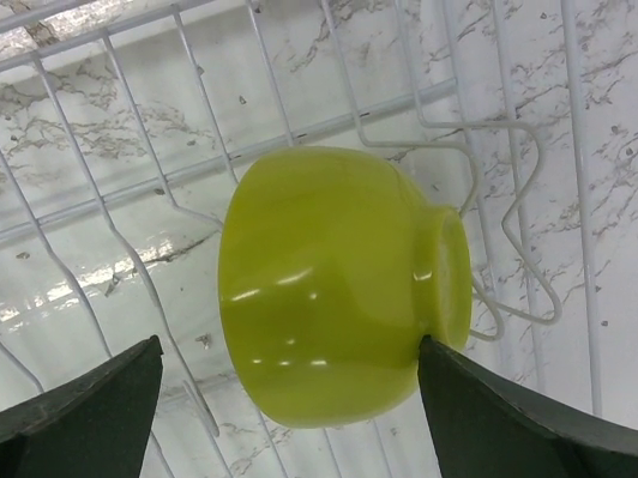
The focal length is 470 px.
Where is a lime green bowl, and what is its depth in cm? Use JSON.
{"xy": [342, 268], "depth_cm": 13.9}
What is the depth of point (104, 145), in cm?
22.2
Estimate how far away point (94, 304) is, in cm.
24.9
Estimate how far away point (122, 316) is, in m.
0.25
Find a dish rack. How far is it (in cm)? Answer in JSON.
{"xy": [89, 132], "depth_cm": 21.9}
